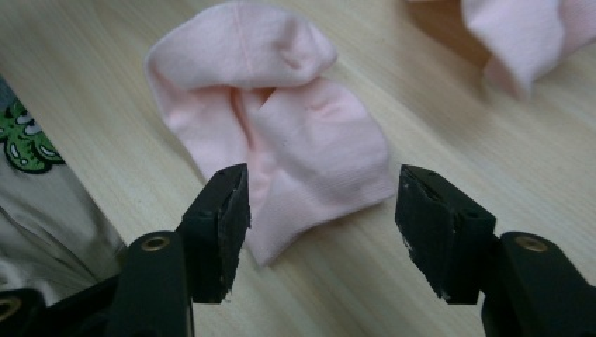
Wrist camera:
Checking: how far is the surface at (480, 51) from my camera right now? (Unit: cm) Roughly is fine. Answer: 16 cm
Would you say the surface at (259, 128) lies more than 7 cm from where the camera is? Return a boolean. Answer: True
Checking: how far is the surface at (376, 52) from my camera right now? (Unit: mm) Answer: 162 mm
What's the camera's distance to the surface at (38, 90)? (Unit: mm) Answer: 169 mm
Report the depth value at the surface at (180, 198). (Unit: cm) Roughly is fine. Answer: 14 cm
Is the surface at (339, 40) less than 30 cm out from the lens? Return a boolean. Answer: True
